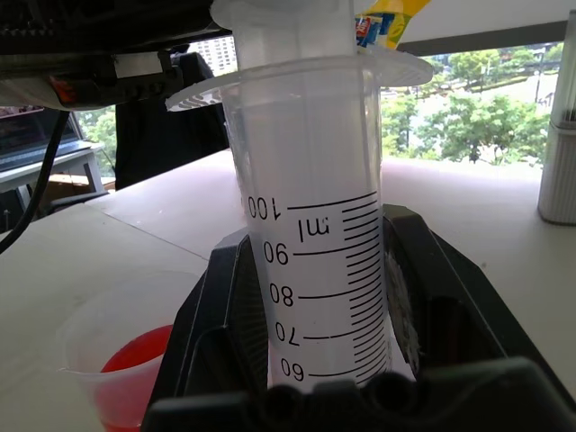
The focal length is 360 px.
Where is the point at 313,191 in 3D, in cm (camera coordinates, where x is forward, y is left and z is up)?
(7.6, -0.7, 0.5)

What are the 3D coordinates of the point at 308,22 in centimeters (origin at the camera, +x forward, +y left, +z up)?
(7.3, -0.5, 4.0)

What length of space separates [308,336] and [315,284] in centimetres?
1.5

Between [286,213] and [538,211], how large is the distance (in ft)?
1.380

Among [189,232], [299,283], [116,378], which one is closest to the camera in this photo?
[299,283]

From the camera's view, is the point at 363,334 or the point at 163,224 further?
the point at 163,224

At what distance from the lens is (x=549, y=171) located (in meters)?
0.345

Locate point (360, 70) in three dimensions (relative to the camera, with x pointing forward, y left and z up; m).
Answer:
(0.075, -0.016, 0.031)

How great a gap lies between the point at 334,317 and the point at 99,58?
0.103 metres

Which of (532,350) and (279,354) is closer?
(532,350)

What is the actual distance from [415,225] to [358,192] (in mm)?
15

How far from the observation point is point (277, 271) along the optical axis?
3.30 inches

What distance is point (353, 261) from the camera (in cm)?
8.1

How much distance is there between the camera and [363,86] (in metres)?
0.076

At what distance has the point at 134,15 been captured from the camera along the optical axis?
0.087m

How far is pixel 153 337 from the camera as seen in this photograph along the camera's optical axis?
189 millimetres

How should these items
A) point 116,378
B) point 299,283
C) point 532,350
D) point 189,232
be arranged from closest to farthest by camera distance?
1. point 532,350
2. point 299,283
3. point 116,378
4. point 189,232

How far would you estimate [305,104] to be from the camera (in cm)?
7.3

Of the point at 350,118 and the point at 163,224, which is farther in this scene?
the point at 163,224

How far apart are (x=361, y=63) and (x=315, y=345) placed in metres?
0.066

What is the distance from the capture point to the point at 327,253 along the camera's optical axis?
79 millimetres

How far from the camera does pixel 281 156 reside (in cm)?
7.7
